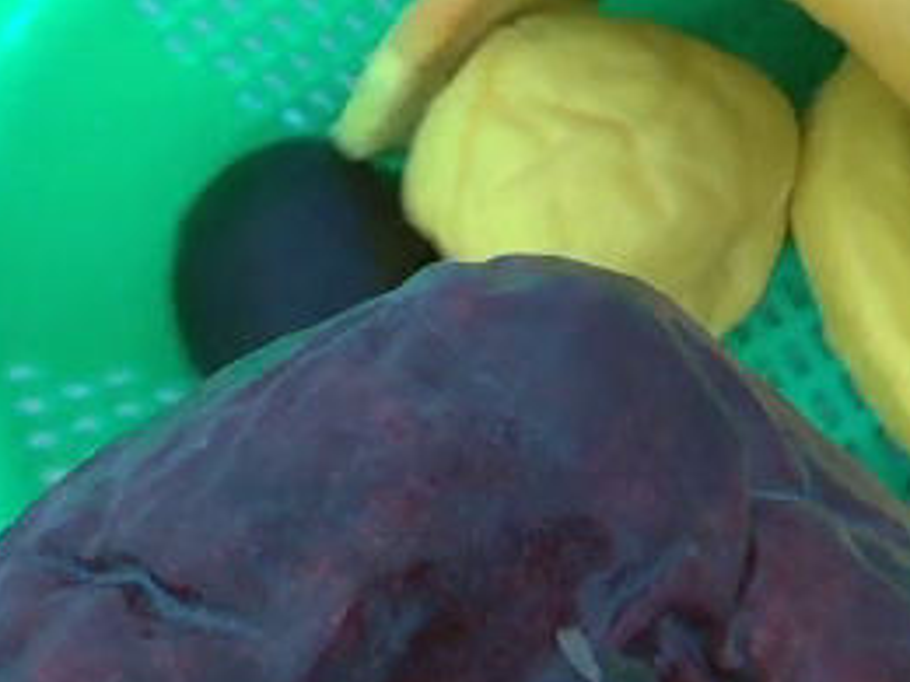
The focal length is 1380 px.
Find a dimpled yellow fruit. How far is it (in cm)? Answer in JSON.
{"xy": [607, 141], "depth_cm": 24.1}
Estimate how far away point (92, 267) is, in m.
0.276
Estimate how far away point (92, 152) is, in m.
0.274
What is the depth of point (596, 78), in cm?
24.3
